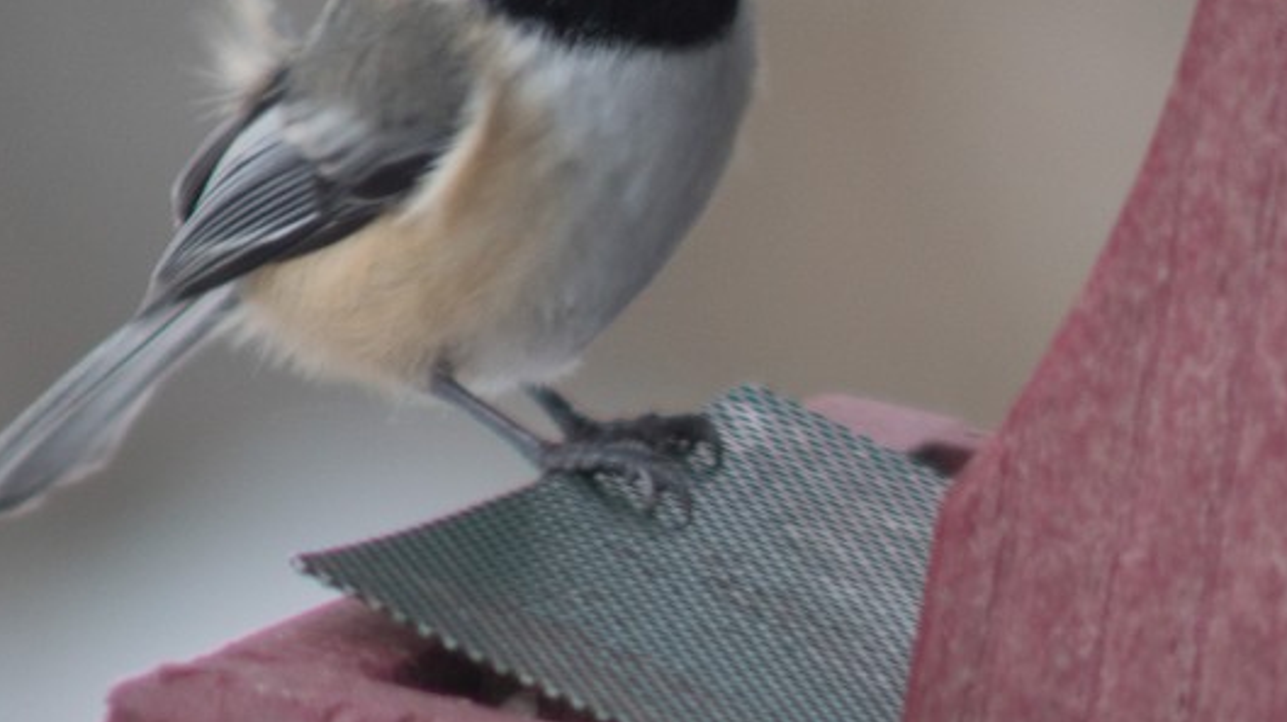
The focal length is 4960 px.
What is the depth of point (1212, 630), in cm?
34.0
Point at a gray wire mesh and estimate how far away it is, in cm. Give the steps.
Pixel: (694, 594)
Edges: (302, 565), (915, 601)
Apparent size = sqrt((915 - 302)^2 + (601 - 565)^2) = 614 px
Actual size ≈ 4.7 cm
Depth = focal length * actual size / apparent size = 4960 * 4.7 / 614 = 38.0 cm
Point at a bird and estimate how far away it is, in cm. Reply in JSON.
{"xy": [461, 130], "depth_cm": 48.7}
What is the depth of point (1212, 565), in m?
0.34
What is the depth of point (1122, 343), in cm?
34.0
